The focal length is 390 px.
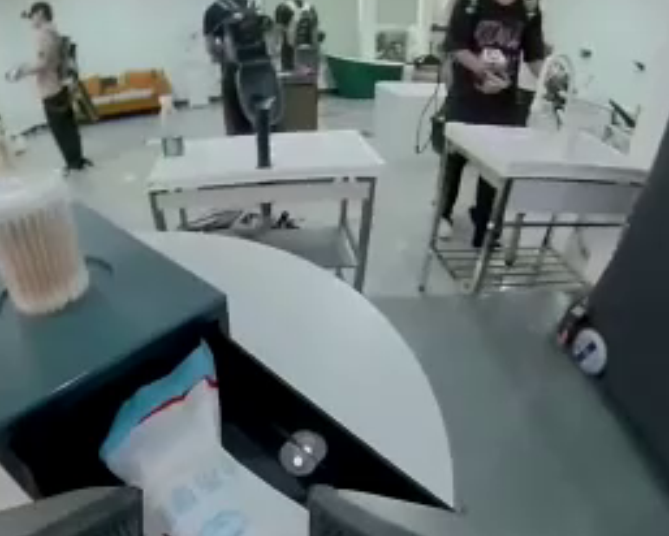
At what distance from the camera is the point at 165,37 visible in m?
5.08

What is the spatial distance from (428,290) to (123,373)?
6.201ft

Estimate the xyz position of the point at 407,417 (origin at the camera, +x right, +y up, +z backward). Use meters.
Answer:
(0.049, -0.093, -0.248)

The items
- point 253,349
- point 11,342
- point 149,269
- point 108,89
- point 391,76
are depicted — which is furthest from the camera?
point 391,76

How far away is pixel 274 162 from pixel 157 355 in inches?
41.96

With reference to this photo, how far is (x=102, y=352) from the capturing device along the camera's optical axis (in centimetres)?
17.4

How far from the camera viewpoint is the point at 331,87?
6.05 metres

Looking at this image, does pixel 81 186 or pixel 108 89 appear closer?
pixel 81 186

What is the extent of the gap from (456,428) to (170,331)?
1.00 m

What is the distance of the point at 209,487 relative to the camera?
5.89 inches

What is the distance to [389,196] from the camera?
117.51 inches

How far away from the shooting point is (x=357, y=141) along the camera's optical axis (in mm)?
1373

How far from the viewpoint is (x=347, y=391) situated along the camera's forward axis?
261 mm

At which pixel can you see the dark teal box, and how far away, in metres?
(71, 329), 0.185 metres

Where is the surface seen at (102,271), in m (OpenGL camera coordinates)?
(-0.153, -0.001, -0.234)

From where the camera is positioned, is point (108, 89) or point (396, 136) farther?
point (108, 89)

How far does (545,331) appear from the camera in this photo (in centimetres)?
136.1

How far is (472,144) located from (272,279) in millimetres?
1288
